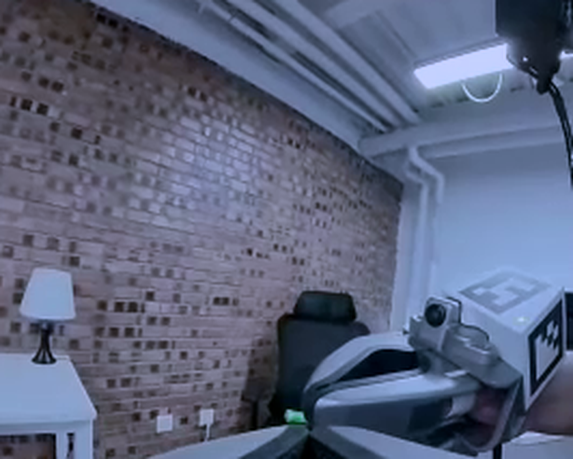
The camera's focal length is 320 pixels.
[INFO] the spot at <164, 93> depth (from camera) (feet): 5.1
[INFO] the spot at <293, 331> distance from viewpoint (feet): 5.5
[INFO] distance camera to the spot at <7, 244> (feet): 3.5
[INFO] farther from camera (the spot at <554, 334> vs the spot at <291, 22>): spot at <291, 22>
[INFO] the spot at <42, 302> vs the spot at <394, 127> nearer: spot at <42, 302>
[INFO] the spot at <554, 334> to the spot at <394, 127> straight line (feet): 8.6
